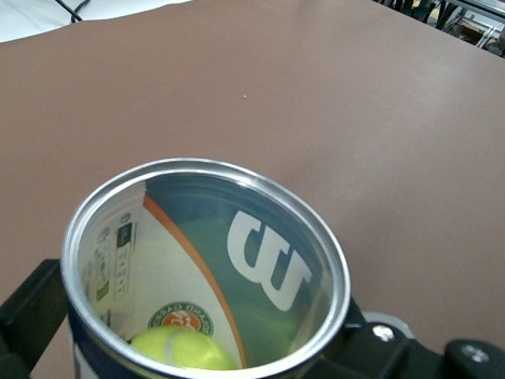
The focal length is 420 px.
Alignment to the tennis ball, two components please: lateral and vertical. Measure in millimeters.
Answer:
Left: 3 mm, then down: 17 mm
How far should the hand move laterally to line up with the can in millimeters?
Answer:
Right: 5 mm
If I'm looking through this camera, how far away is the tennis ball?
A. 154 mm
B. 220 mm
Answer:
A.
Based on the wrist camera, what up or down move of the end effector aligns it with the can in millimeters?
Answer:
Up: 16 mm
